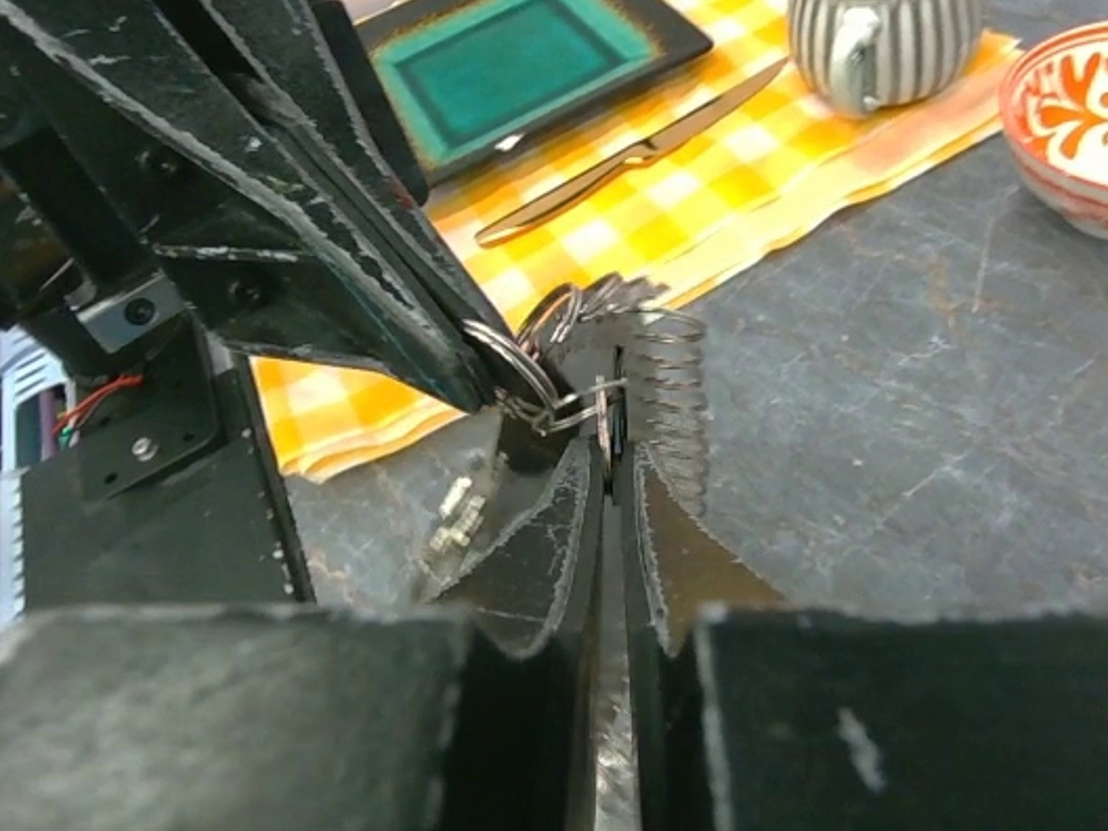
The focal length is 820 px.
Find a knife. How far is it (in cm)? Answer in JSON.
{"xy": [630, 156], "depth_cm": 46.2}
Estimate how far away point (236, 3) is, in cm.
13.4
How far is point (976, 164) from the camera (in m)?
0.411
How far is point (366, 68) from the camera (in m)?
0.182
